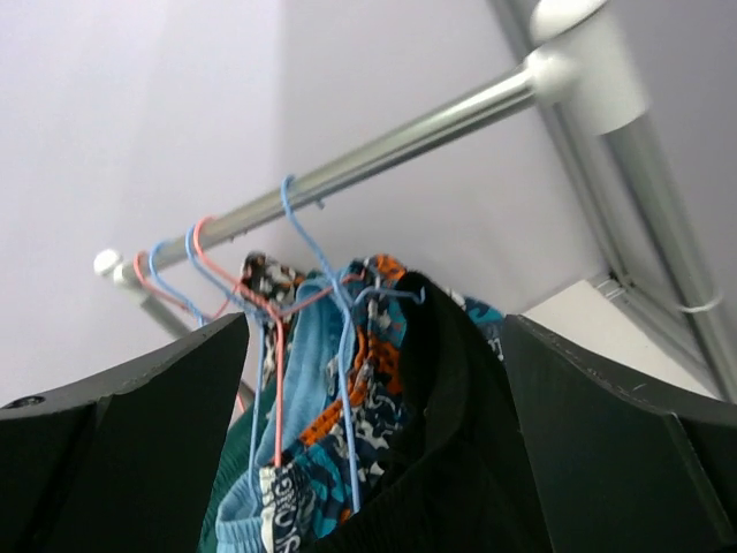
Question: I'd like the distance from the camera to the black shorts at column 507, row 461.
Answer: 11.9 inches or so.

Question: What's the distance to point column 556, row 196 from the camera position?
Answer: 28.8 inches or so.

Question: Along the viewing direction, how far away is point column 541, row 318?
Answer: About 31.7 inches from the camera.

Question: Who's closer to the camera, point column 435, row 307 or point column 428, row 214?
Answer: The nearer one is point column 435, row 307.

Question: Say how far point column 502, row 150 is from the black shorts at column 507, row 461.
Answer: Straight line: 20.1 inches.

